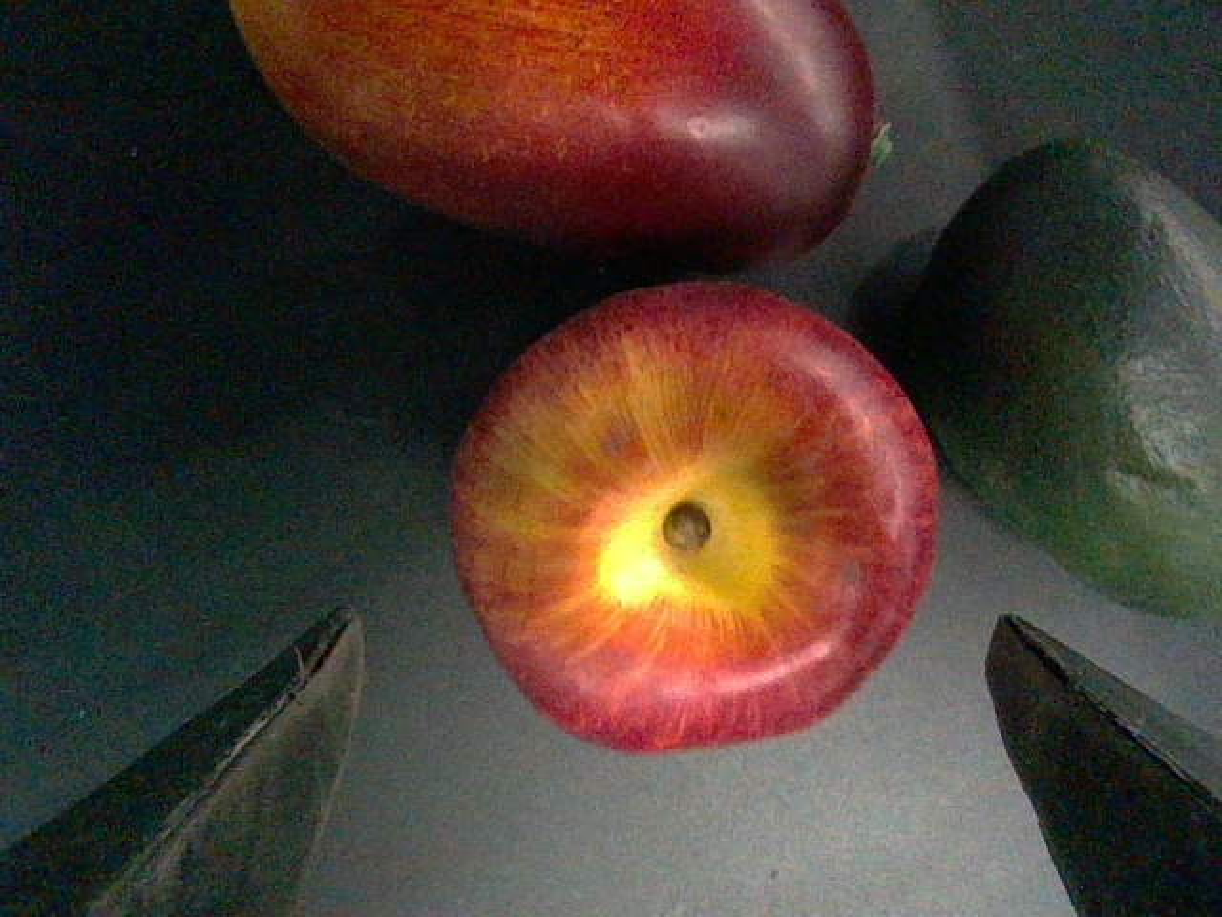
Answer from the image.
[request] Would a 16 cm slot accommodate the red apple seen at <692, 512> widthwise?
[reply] yes
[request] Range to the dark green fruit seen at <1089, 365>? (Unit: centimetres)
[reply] 11.7 cm
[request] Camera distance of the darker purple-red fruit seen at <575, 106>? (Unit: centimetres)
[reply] 10.0 cm
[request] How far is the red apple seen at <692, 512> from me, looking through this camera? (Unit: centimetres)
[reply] 10.0 cm
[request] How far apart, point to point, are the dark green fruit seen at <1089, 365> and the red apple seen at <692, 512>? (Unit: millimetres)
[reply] 70 mm
